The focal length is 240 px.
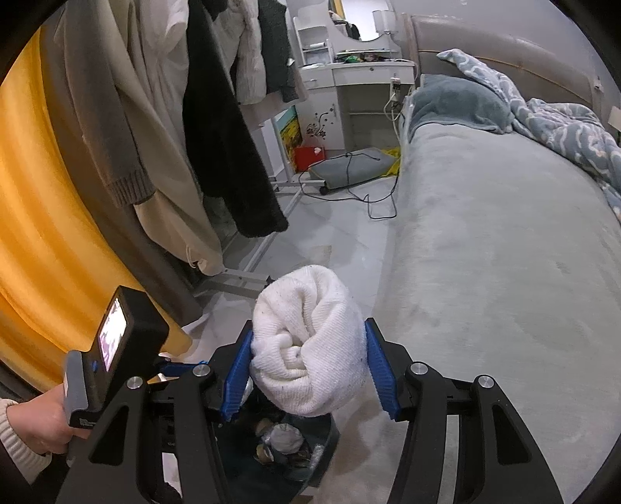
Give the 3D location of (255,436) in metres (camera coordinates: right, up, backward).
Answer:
(-0.131, -0.417, -0.444)

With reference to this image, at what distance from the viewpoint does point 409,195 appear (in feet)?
1.542

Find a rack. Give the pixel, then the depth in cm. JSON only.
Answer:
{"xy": [264, 247], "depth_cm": 95.3}

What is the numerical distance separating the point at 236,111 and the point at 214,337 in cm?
65.7

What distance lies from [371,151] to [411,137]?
0.632m

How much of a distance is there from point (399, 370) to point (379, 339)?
2.4 centimetres

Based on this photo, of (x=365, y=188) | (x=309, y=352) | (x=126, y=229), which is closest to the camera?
(x=309, y=352)

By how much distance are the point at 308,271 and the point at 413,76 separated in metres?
1.444

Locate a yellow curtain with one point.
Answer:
[47,217]

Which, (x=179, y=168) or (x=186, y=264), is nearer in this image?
(x=179, y=168)

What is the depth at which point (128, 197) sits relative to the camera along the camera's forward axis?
26.3 centimetres

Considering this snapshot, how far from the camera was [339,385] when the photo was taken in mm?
88

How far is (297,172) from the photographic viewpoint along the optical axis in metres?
1.434

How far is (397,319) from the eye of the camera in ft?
0.758

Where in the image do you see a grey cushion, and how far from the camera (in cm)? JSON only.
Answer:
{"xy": [349, 167], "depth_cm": 119.0}

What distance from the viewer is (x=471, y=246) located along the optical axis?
0.225 metres

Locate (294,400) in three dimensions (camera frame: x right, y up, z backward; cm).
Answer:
(-0.7, -5.8, -8.8)

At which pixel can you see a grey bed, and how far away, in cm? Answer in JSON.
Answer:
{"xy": [505, 252], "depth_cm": 20.2}

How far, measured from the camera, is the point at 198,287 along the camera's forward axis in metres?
0.889

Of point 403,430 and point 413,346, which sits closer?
point 403,430

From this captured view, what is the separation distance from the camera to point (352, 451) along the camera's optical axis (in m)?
0.146

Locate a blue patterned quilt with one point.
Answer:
(563,124)

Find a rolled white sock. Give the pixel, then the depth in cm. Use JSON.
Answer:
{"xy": [311, 349], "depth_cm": 9.3}
